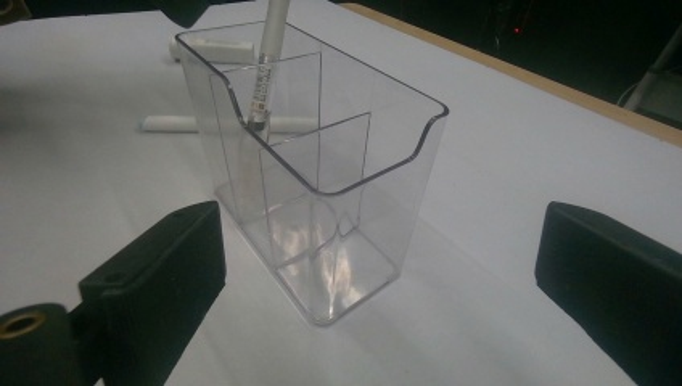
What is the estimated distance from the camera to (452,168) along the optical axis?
278 mm

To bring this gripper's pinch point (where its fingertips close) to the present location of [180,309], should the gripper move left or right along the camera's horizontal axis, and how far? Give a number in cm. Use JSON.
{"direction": "left", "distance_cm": 4.3}

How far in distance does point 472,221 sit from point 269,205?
0.477 ft

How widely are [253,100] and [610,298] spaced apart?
164 mm

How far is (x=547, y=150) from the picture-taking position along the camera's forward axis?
0.307m

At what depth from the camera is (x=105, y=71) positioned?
1.176 ft

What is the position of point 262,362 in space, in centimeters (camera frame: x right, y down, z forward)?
(-3.4, 7.6, 15.5)

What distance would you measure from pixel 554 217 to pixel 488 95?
1.136 feet

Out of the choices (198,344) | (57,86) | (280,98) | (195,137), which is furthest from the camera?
(57,86)

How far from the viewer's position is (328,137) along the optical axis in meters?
0.157

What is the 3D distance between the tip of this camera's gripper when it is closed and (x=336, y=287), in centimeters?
5.2

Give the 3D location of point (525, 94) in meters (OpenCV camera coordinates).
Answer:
(0.209, -0.112, 0.394)

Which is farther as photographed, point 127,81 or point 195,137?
point 127,81

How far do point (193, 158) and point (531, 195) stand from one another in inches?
9.97

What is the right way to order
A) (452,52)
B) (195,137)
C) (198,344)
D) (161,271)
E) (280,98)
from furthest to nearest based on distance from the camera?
(452,52) → (195,137) → (280,98) → (198,344) → (161,271)

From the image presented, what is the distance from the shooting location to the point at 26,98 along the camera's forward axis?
0.307 m

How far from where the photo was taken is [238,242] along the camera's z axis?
20.5 cm

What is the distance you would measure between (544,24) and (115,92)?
2037 millimetres

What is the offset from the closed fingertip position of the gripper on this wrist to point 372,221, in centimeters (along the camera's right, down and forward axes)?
(0.3, 0.4, 2.2)

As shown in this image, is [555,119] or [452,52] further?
[452,52]

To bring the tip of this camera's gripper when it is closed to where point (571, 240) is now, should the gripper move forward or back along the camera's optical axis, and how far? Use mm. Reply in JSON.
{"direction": "back", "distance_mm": 39}

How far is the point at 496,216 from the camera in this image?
9.39 inches

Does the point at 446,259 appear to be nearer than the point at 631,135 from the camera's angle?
Yes

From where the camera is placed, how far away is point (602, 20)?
1.528m

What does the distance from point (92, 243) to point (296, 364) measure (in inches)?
5.34

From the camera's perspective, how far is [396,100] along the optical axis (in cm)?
15.1

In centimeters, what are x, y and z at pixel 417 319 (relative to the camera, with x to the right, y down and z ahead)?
(3.9, 6.4, 17.7)
